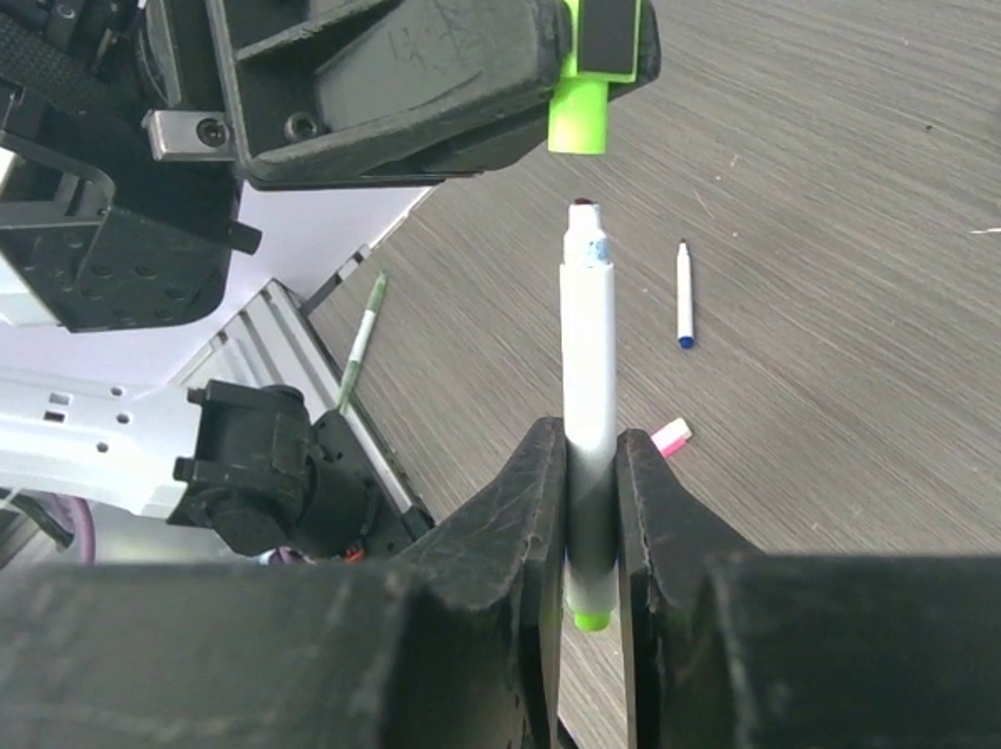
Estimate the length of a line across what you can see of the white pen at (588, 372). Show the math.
True size ≈ 7.8 cm
Edges: (585, 200), (593, 630)
Size in the image = √((593 - 585)² + (630 - 200)²) = 430 px
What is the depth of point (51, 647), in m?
0.032
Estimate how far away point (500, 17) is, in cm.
10.5
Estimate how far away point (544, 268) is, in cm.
56.7
